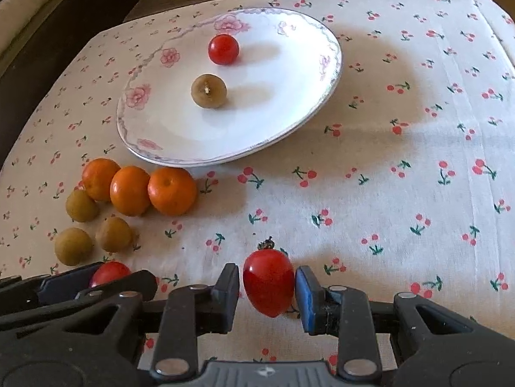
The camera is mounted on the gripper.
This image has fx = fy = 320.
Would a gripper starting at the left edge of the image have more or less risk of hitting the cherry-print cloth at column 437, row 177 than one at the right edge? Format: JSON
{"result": "less"}
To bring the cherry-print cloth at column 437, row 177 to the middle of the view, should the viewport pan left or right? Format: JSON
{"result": "right"}
